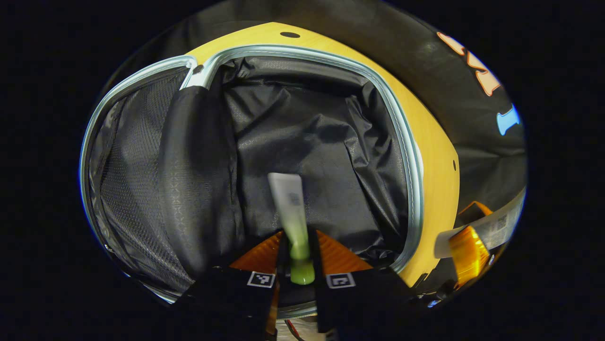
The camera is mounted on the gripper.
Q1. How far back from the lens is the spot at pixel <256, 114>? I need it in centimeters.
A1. Around 15.2 centimeters.

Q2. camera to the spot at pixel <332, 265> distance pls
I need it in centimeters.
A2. Its depth is about 7.8 centimeters.

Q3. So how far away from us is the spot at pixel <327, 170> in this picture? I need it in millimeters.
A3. Looks like 178 millimeters.

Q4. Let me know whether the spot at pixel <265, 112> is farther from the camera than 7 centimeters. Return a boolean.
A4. true

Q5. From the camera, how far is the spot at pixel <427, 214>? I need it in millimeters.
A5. 303 millimeters from the camera.

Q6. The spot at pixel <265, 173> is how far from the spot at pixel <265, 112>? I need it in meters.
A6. Just about 0.079 meters.

